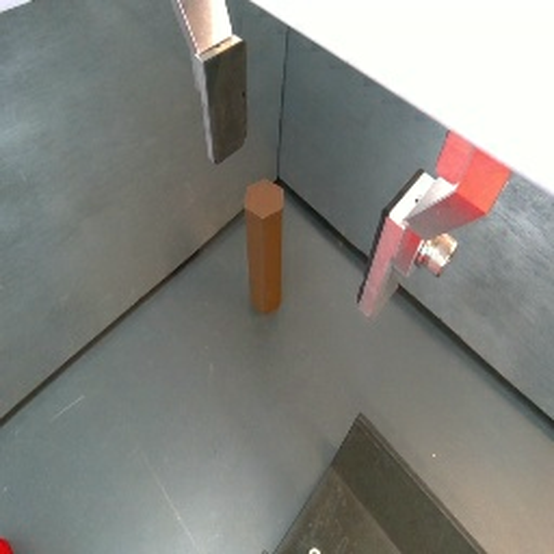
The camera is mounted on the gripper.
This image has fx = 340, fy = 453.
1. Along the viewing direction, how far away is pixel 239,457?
Roughly 0.272 m from the viewpoint.
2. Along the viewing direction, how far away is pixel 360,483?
Roughly 0.249 m from the viewpoint.
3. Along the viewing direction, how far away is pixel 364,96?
Roughly 0.353 m from the viewpoint.
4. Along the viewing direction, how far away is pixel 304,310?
Roughly 0.335 m from the viewpoint.
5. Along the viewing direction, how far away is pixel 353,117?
Roughly 0.360 m from the viewpoint.
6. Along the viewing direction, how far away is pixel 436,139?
Roughly 0.319 m from the viewpoint.
